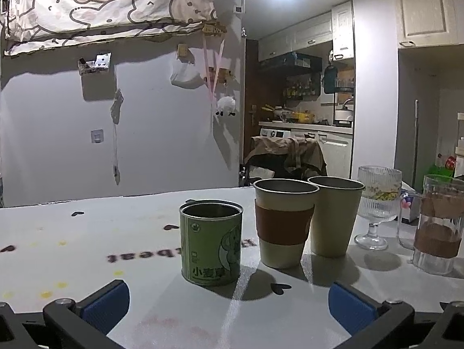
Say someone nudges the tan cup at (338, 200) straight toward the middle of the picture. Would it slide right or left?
left

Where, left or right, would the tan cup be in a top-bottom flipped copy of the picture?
right

